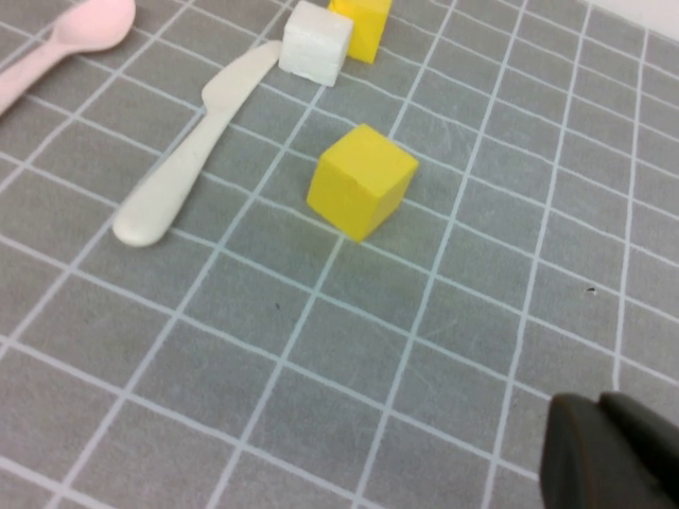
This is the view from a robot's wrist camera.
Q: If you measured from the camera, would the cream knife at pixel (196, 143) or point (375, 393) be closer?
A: Point (375, 393)
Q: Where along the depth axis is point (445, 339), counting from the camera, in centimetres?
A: Roughly 29.6 centimetres
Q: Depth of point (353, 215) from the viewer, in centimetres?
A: Roughly 30.6 centimetres
